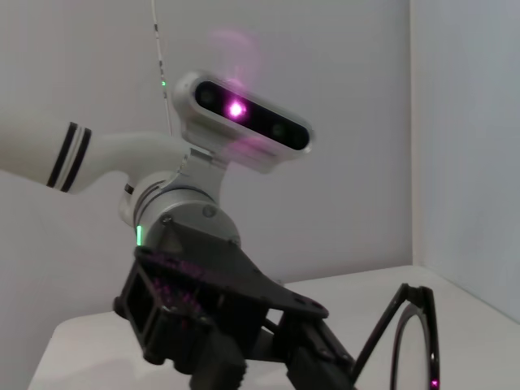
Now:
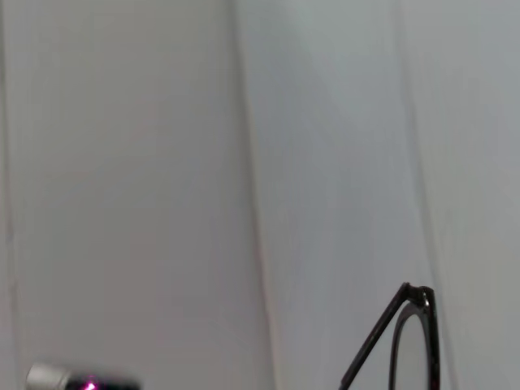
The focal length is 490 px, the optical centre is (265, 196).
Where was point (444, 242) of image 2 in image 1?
out of view
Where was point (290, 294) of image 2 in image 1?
[440, 92]
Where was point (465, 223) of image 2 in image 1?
out of view
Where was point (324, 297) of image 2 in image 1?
[485, 94]
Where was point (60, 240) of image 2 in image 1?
[203, 16]
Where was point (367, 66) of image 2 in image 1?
out of view
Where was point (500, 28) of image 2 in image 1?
out of view
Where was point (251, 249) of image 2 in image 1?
[399, 41]
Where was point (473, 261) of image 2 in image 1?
out of view
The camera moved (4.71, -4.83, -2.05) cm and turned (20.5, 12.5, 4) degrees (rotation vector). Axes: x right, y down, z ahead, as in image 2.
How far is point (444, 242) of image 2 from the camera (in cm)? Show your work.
Same point in image 1: out of view, so can't triangulate
Depth ≈ 48.1 cm
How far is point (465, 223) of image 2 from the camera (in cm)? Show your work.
Same point in image 1: out of view, so can't triangulate
Depth ≈ 45.5 cm
